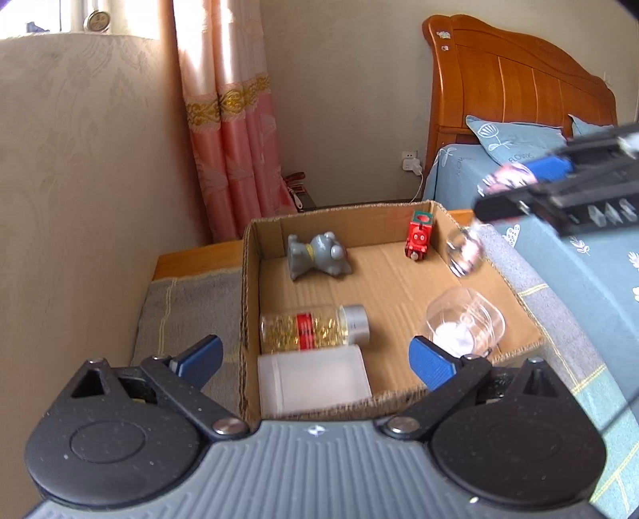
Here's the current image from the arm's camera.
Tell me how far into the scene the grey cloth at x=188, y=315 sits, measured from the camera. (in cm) It's roughly 33.1 centimetres from the lens.
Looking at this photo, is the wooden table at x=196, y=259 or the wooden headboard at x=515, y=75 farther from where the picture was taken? The wooden headboard is more distant.
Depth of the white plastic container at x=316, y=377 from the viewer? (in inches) That's 8.5 inches.
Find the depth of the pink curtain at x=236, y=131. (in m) Somewhere near 0.549 metres.
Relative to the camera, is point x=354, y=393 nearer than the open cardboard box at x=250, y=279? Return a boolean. true
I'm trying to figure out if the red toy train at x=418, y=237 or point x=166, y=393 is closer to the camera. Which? Point x=166, y=393 is in front.
